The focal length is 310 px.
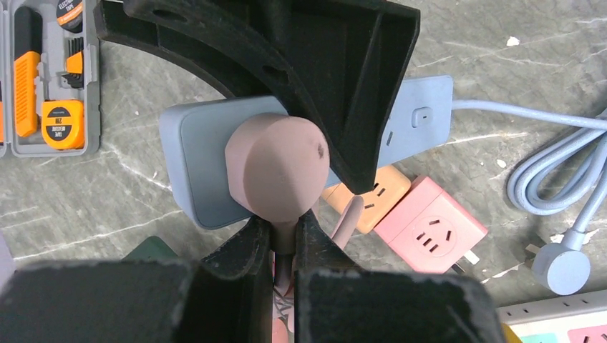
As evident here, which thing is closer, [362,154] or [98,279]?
[98,279]

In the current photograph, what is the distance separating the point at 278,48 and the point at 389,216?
18.1cm

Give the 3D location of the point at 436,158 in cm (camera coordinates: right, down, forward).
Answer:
(12.3, -1.3, 28.4)

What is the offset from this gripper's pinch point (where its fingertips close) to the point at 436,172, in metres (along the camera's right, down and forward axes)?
(0.129, -0.018, 0.135)

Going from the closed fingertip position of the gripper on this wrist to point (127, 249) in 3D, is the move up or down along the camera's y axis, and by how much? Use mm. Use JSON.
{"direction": "down", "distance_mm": 74}

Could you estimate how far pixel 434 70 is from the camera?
0.929ft

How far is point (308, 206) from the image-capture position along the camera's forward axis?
11.4cm

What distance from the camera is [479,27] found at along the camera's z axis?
0.273 metres

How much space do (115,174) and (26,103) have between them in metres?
0.143

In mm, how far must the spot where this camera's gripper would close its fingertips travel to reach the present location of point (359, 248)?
175

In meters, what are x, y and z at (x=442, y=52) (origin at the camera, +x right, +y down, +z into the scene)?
(0.128, -0.111, 0.281)

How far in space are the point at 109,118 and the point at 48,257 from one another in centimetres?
20.5

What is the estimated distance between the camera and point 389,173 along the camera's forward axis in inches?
9.49

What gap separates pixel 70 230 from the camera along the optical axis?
391mm

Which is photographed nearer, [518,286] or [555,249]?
[555,249]

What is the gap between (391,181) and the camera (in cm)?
23.9

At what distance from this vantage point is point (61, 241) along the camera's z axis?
15.53 inches

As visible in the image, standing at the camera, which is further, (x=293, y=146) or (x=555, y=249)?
(x=555, y=249)

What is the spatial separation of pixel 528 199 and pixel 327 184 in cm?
21.9

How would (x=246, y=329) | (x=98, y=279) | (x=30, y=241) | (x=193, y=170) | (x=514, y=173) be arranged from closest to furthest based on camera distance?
(x=98, y=279), (x=246, y=329), (x=193, y=170), (x=514, y=173), (x=30, y=241)

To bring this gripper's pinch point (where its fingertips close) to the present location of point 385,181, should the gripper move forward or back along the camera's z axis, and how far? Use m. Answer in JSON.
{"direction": "forward", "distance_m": 0.091}

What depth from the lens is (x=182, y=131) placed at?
0.097 meters

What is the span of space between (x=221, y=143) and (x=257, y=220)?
0.031 meters

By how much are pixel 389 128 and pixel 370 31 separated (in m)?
0.060

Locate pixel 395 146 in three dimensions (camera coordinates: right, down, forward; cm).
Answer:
(5.0, -1.5, 16.7)

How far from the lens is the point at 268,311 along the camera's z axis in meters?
0.105

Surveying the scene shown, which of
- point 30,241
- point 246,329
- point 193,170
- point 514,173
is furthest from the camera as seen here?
point 30,241
